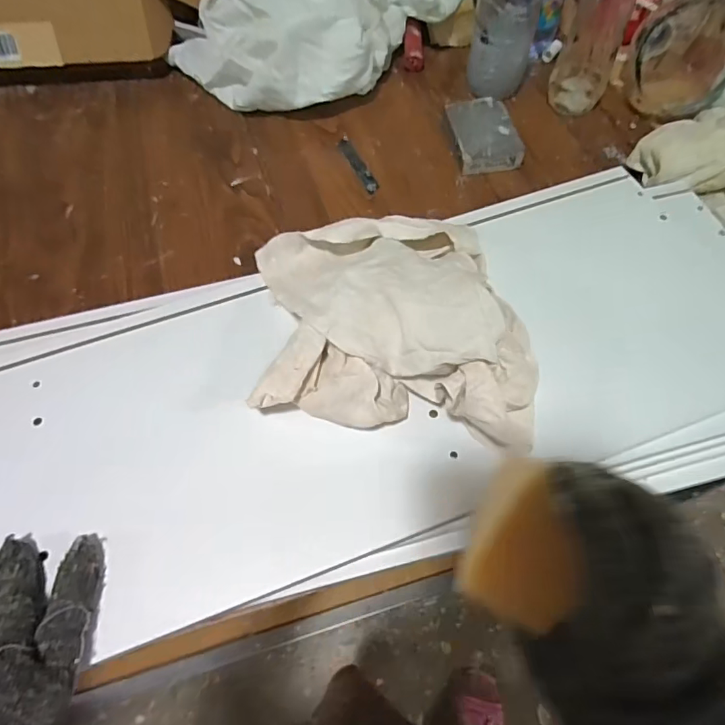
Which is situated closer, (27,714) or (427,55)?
(27,714)

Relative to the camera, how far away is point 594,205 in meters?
0.45

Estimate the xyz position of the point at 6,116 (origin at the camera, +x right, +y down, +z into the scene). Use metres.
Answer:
(-0.469, -0.324, 0.652)

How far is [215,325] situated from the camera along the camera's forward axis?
1.276 ft

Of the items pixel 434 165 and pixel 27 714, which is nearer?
pixel 27 714

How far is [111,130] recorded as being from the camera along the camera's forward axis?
2.040ft

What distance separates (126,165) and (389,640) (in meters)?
1.03

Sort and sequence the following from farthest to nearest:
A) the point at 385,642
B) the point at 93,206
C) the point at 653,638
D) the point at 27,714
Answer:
the point at 385,642 > the point at 93,206 > the point at 27,714 > the point at 653,638

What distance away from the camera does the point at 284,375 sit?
1.075 ft

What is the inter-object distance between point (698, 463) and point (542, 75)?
0.52 meters

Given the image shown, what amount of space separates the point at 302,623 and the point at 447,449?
94.1cm

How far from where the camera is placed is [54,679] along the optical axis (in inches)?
9.80

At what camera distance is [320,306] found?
13.36 inches

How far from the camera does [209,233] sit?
1.721 ft

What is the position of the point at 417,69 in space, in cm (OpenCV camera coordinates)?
(7.3, -38.8, 65.7)

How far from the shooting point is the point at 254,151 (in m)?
0.59

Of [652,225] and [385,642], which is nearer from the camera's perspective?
[652,225]

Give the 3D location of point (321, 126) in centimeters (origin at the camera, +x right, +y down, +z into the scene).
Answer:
(-5.0, -28.8, 60.6)

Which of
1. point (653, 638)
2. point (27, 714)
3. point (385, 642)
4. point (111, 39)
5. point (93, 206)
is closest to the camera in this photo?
point (653, 638)

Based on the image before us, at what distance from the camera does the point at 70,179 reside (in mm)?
582

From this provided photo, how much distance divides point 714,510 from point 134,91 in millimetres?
1490

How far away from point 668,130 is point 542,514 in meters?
0.48

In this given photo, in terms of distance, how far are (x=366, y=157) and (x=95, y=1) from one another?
0.39m
